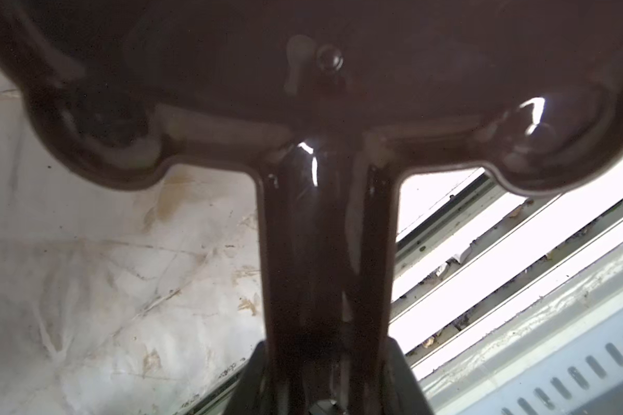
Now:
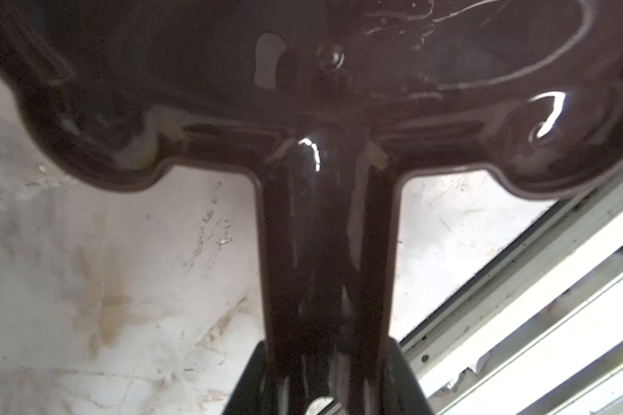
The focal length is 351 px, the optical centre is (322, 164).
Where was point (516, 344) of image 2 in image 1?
[490, 238]
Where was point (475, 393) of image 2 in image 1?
[456, 278]
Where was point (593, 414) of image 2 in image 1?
[541, 297]
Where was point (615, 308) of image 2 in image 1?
[562, 214]
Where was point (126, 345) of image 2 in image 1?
[178, 220]
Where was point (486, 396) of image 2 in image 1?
[464, 280]
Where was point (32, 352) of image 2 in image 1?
[89, 223]
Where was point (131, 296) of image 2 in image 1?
[193, 176]
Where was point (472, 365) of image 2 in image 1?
[457, 255]
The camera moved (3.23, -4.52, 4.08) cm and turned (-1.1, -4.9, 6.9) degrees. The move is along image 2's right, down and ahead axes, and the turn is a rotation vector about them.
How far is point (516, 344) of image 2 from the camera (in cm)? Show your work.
In image 1: (490, 238)
Lens distortion: small, but non-square pixels can throw off triangulation
Depth ~ 13.9 cm
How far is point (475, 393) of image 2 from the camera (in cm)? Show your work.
In image 1: (456, 278)
Lens distortion: small, but non-square pixels can throw off triangulation
Depth ~ 14.7 cm
